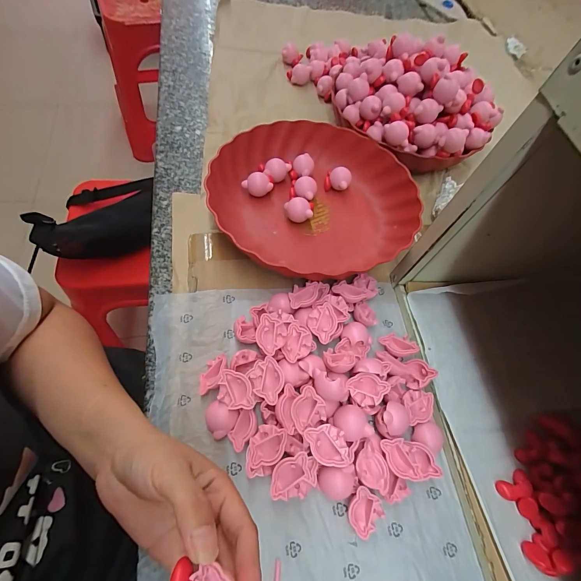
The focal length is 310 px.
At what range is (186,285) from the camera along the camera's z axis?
335mm

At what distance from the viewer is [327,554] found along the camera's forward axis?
0.23 meters

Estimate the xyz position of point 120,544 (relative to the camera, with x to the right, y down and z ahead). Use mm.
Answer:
(-140, 210, 257)

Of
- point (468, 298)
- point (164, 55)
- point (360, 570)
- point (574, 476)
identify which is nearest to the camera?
point (360, 570)

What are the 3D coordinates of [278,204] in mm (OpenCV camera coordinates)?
(-15, -110, 398)

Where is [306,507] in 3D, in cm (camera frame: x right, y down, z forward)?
(1.3, 17.2, 24.7)

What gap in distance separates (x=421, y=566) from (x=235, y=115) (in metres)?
0.56

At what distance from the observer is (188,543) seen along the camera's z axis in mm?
155

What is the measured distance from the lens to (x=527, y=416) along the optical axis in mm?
294

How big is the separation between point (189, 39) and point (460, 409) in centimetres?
72.4

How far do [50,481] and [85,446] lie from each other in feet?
0.26

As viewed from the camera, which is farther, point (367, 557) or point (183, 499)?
point (367, 557)

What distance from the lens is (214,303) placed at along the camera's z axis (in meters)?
0.32

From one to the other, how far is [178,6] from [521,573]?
95.4 cm

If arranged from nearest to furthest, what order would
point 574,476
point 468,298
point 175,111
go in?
point 574,476 < point 468,298 < point 175,111

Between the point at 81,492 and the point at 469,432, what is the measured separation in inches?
13.52

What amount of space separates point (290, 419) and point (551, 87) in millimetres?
278

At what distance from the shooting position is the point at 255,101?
0.52 metres

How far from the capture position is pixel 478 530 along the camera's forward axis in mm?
249

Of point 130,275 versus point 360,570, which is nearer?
point 360,570

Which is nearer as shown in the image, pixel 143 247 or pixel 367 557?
pixel 367 557

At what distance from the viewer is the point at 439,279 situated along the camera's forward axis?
34.0cm

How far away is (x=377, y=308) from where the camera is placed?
0.34 meters
